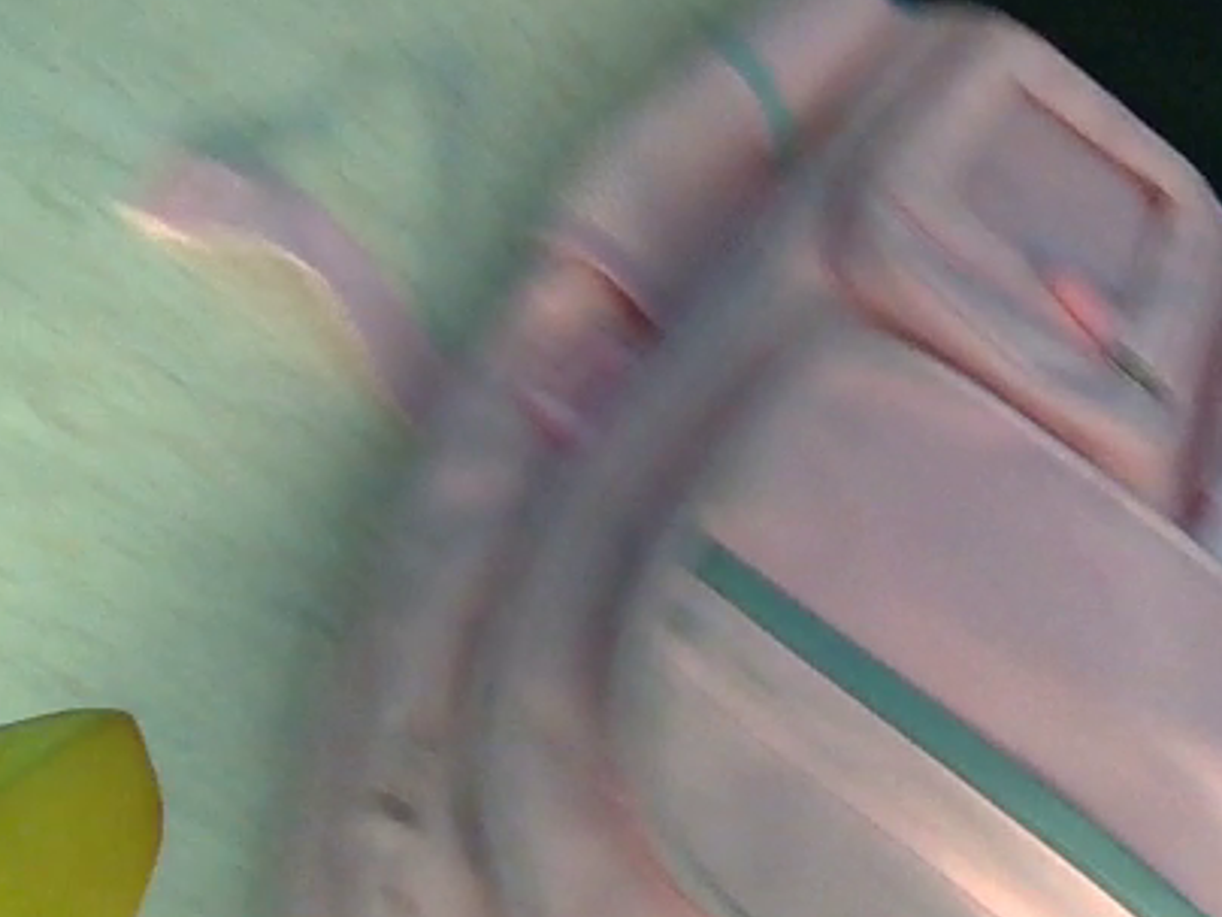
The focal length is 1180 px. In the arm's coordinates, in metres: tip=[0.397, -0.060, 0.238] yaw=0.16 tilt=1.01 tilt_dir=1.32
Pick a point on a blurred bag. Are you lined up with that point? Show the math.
Blurred bag: pixel (969, 540)
Spot straight below the gripper: (223, 840)
Offset right in the picture ≈ 0.132 m
Offset up in the picture ≈ 0.065 m
Picture right, in the arm's axes = (cos(yaw), sin(yaw)) = (cos(0.16), sin(0.16)) = (0.987, 0.159)
Picture up, in the arm's axes = (-sin(yaw), cos(yaw)) = (-0.159, 0.987)
Move = offset right * picture right + offset up * picture up = 0.132 * (0.987, 0.159) + 0.065 * (-0.159, 0.987) = (0.120, 0.085) m
Target = tip + move = (0.397, -0.060) + (0.120, 0.085) = (0.517, 0.025) m
Length of the move = sqrt(0.120^2 + 0.085^2) = 0.147 m
Lined up (within 0.02 m)? 0.147 >= 0.02, so no
